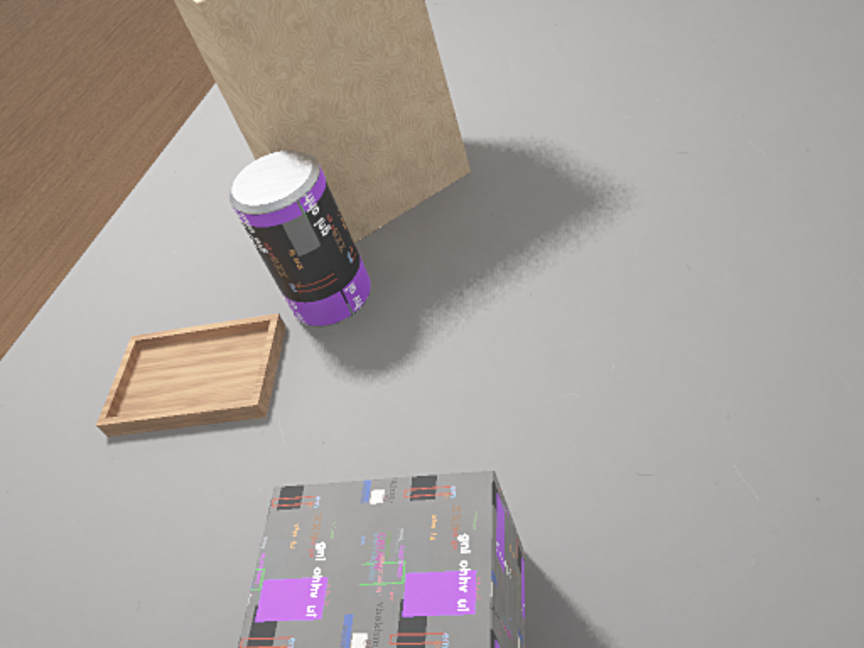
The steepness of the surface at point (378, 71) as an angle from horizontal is 90 deg.
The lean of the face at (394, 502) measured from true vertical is 90 deg.
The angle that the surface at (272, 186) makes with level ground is 0 deg.
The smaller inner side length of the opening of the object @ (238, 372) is 7.5 centimeters.
